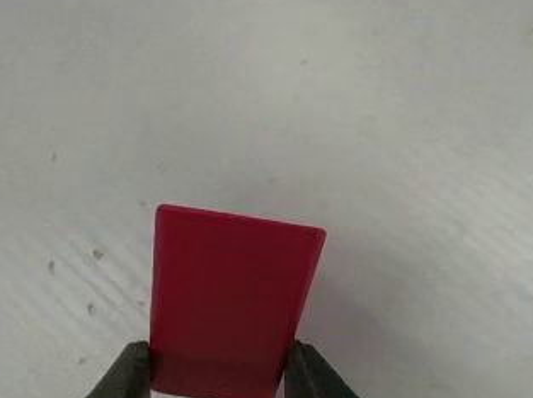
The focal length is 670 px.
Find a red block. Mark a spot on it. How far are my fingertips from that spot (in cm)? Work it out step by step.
Where the fingertips would meet: pixel (225, 344), depth ~ 14.9 cm
Red block: pixel (230, 274), depth ~ 13.5 cm
Forward = object depth - fingertip depth = 13.5 - 14.9 = -1.4 cm
Right of the fingertips ~ 0.1 cm
Down from the fingertips ~ -1.6 cm
Total distance = sqrt(forward**2 + right**2 + down**2) = sqrt((-1.4)**2 + 0.1**2 + (-1.6)**2) = 2.1 cm
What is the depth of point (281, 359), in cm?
15.0
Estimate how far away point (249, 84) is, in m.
0.192
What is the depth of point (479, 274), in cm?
17.3
